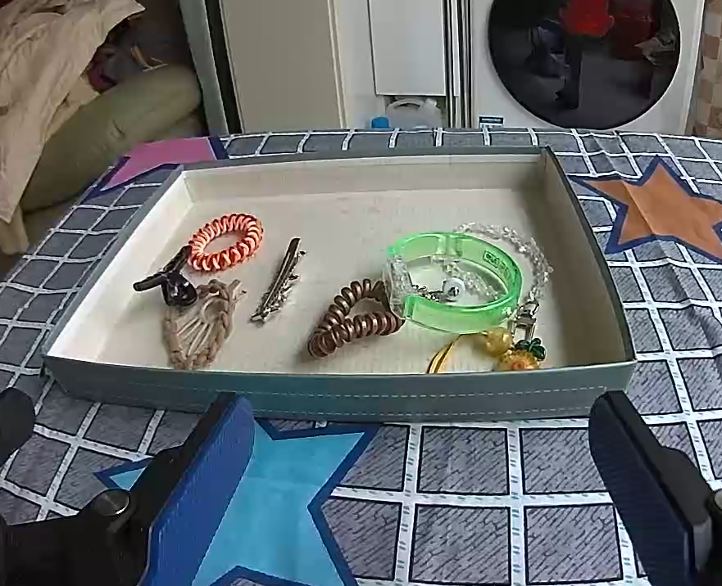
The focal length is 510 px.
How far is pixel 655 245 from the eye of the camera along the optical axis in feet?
0.956

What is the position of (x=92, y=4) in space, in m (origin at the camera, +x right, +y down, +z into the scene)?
(-0.675, -0.675, 0.947)

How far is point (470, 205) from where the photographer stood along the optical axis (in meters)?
0.347

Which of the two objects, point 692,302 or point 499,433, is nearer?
point 499,433

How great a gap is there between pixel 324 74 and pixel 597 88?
683 millimetres

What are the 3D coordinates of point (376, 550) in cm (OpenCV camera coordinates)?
(0.4, 9.9, 17.7)

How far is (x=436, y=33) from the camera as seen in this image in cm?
116.8

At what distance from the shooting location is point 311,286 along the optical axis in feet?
0.976

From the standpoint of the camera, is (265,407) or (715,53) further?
(715,53)

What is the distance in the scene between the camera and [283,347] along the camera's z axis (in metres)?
0.263

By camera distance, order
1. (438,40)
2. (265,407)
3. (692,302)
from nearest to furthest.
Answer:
(265,407)
(692,302)
(438,40)

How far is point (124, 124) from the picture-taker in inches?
34.41

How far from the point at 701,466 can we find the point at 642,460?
14.8 cm

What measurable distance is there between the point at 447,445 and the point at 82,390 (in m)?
0.192

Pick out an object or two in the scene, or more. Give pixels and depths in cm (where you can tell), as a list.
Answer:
- metal clip (279, 279): 29.4 cm
- yellow charm (513, 357)
- braided tan band (200, 332)
- green bangle (456, 283)
- brown coil tie (356, 320)
- orange coil hair tie (226, 242)

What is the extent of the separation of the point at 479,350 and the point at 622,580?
13.1 centimetres

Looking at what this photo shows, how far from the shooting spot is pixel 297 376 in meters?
0.204

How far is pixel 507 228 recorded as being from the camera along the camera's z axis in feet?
1.044
